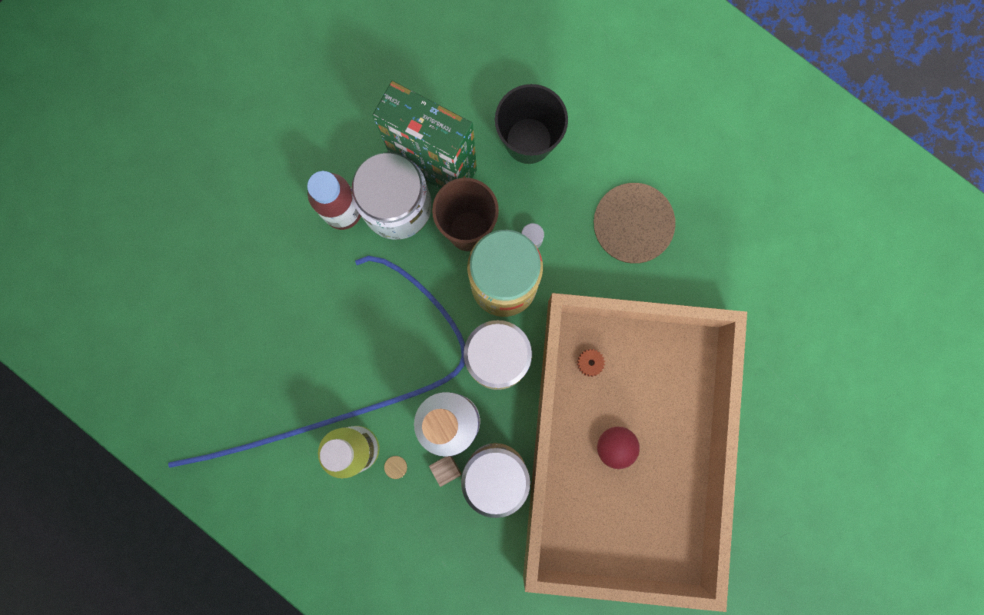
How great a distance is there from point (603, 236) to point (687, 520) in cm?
32.2

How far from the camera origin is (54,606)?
92.1 cm

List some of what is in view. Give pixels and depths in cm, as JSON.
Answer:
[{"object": "cylinder", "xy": [533, 234], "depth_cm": 101.3}]

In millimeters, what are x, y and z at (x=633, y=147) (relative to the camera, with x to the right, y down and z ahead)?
(158, -179, 1053)

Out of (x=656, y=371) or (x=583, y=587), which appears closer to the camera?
(x=583, y=587)

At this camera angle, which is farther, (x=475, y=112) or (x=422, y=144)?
(x=475, y=112)

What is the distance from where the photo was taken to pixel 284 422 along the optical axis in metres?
1.02

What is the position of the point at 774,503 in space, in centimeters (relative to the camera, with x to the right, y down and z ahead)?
(30.5, 21.1, 101.3)

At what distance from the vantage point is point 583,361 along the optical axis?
3.314 feet

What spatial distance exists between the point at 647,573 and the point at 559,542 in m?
0.10

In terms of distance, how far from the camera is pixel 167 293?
1039mm

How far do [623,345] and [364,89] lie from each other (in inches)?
16.09

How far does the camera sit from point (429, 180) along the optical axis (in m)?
1.03

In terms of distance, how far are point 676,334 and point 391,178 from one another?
353mm

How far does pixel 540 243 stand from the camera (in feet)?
3.33

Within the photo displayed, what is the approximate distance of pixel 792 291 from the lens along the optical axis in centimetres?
103.6

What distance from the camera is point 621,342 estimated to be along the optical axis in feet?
3.37

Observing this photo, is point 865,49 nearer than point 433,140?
No
